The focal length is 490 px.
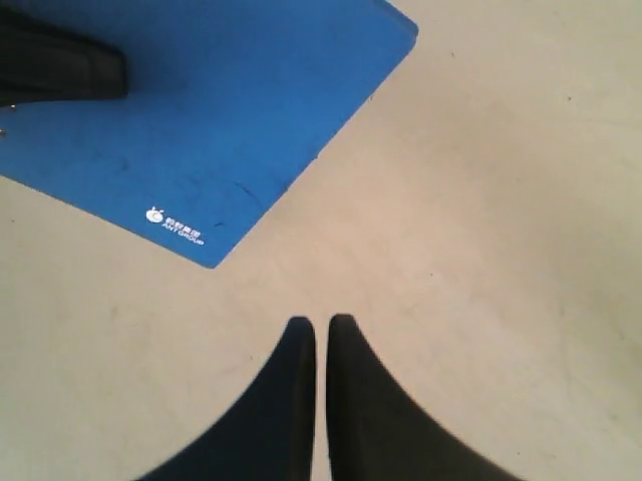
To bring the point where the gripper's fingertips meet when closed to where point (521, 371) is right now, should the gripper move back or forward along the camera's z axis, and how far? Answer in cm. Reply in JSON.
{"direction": "forward", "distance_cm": 14.5}

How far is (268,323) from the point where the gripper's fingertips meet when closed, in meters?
0.209

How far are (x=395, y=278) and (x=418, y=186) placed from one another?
0.200 ft

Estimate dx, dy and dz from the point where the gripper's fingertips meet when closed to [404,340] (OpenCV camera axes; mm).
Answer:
(51, 39, 171)

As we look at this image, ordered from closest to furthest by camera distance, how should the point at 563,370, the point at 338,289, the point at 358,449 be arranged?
the point at 358,449 → the point at 563,370 → the point at 338,289

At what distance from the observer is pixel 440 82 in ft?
1.099

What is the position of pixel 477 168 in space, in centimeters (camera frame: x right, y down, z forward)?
(9.8, -3.1, 30.8)

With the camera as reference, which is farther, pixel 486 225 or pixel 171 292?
pixel 171 292

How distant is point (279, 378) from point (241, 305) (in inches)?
9.98

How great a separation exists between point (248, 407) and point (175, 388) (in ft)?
0.921

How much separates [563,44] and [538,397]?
21.3 centimetres

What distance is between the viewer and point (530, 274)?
27.9 centimetres

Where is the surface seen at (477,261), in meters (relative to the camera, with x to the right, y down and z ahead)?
(0.093, 0.025, 0.291)

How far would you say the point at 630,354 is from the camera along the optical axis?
0.824 ft

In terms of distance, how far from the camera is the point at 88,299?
0.382 metres

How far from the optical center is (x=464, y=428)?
266 mm

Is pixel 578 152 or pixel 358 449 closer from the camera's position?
pixel 358 449

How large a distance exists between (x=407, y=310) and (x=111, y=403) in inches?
8.50

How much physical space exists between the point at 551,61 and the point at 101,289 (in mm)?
353

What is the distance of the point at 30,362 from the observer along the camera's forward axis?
1.255 feet

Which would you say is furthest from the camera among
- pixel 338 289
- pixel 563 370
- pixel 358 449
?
pixel 338 289

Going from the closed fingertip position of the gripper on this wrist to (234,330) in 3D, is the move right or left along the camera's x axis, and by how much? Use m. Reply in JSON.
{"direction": "left", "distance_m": 0.056}

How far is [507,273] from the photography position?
283 mm

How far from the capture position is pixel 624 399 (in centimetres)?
24.6

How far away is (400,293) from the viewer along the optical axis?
0.300 meters

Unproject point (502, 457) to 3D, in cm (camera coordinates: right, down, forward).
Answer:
(9.4, 12.3, 25.6)
